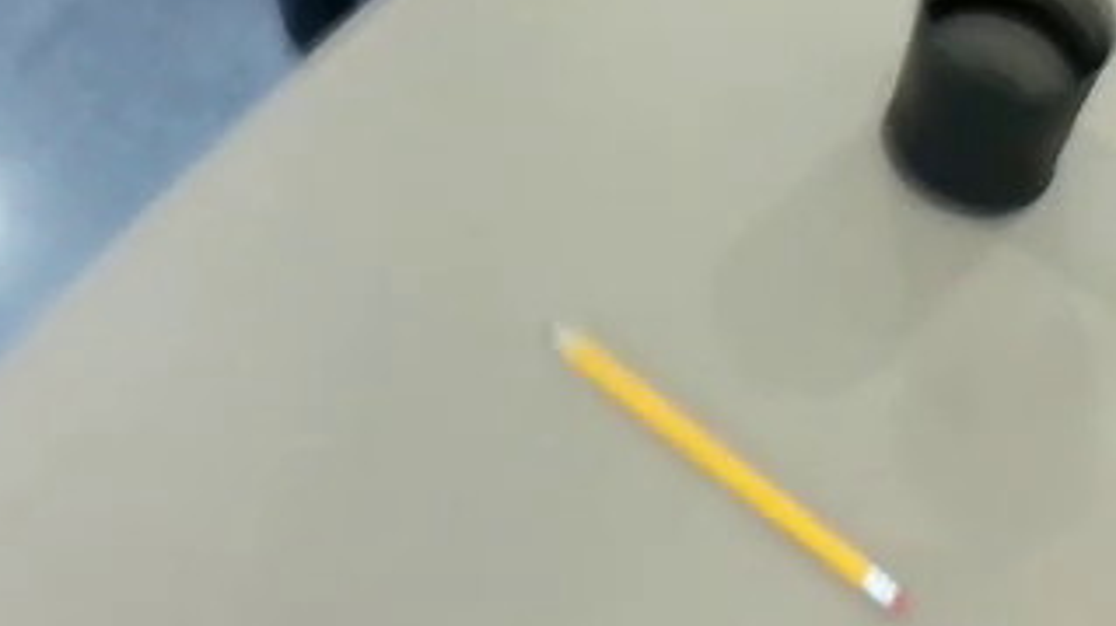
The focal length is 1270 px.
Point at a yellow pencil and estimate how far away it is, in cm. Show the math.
Position in the image: (578, 347)
Opposite edges: (554, 331), (902, 606)
Apparent size = sqrt((902 - 554)^2 + (606 - 331)^2) = 444 px
Actual size: about 18.2 cm
Depth = focal length * actual size / apparent size = 1270 * 18.2 / 444 = 52.1 cm
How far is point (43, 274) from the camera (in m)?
1.69
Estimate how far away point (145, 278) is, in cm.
56.3
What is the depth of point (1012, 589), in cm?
47.6
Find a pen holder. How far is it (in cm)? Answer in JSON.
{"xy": [1012, 40], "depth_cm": 49.5}
